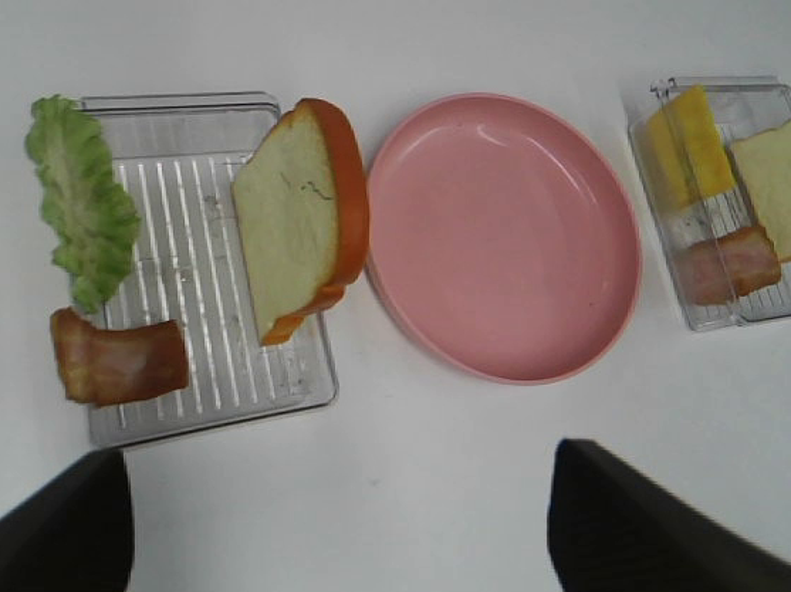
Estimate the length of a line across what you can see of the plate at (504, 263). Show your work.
Physical span ~ 20.5 cm
Edges: (502, 381), (506, 97)
Span in pixels = sqrt((506 - 502)**2 + (381 - 97)**2) = 284 px
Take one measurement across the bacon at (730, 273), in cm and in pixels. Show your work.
Physical span ~ 4.2 cm
Edges: (719, 238), (738, 295)
Span in pixels = sqrt((738 - 719)**2 + (295 - 238)**2) = 60 px
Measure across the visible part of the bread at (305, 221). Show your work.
Physical span ~ 10.3 cm
Edges: (286, 114), (321, 308)
Span in pixels = sqrt((321 - 286)**2 + (308 - 114)**2) = 197 px
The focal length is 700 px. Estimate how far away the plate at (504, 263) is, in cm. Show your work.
Distance = focal length * physical span / span in pixels = 700 * 20.5 / 284 = 50.5 cm
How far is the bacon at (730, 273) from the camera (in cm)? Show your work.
Distance = focal length * physical span / span in pixels = 700 * 4.2 / 60 = 49.0 cm
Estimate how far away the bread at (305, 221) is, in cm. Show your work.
Distance = focal length * physical span / span in pixels = 700 * 10.3 / 197 = 36.6 cm
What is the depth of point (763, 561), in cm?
8.1
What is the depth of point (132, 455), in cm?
39.5
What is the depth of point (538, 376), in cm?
46.2
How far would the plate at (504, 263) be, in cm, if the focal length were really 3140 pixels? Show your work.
Distance = focal length * physical span / span in pixels = 3140 * 20.5 / 284 = 226.7 cm
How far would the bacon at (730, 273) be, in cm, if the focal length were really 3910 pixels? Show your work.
Distance = focal length * physical span / span in pixels = 3910 * 4.2 / 60 = 273.7 cm
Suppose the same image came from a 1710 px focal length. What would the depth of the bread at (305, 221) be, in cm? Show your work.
Distance = focal length * physical span / span in pixels = 1710 * 10.3 / 197 = 89.4 cm
